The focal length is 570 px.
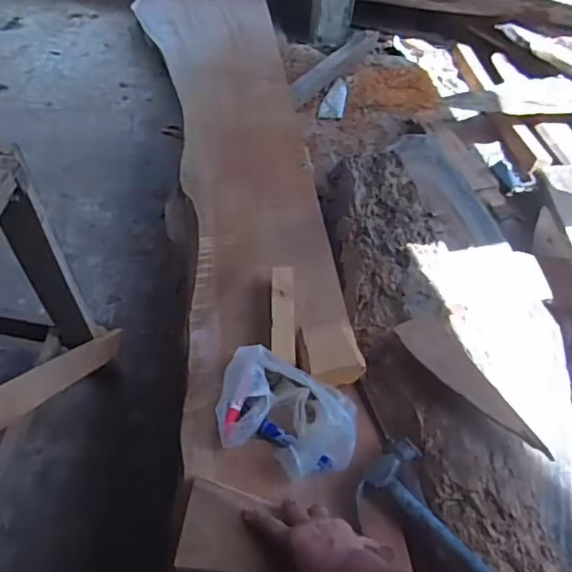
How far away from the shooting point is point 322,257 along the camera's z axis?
104.5 centimetres

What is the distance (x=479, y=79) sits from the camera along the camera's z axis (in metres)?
2.006

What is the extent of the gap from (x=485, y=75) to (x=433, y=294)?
1350 millimetres

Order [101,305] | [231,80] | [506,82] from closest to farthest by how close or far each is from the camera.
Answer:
[101,305]
[231,80]
[506,82]

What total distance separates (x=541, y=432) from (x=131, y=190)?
114.6 cm

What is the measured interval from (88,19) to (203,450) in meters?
1.849

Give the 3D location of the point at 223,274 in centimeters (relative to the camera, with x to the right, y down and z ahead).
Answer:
(-11.2, -2.1, 101.6)

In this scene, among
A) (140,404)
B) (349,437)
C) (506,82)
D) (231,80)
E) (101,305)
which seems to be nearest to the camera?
(349,437)

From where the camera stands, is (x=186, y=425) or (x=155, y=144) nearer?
(x=186, y=425)

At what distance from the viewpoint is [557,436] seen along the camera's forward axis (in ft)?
2.740

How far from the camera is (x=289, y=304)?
3.058 ft

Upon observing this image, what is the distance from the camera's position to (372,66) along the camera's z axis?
6.661 feet

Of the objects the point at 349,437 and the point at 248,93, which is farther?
the point at 248,93

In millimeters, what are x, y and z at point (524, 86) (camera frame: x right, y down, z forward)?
(775, -649, 1864)

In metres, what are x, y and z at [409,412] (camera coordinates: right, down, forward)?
(0.174, 0.179, 0.807)

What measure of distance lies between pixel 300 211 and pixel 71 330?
0.474m

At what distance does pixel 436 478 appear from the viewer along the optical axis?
2.406 ft

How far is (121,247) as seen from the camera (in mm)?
1432

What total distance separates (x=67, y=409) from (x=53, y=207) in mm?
594

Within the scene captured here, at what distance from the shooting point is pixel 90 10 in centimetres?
211.3

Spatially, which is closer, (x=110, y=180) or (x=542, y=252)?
(x=542, y=252)

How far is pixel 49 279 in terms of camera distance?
897mm

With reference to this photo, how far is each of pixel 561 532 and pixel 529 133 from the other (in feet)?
4.252
